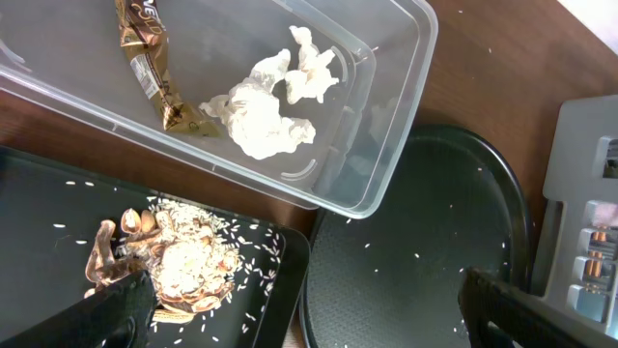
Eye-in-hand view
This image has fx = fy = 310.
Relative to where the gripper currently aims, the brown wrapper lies 12.5 centimetres left and 6.7 centimetres up.
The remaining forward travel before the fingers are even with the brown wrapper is 18.6 centimetres.
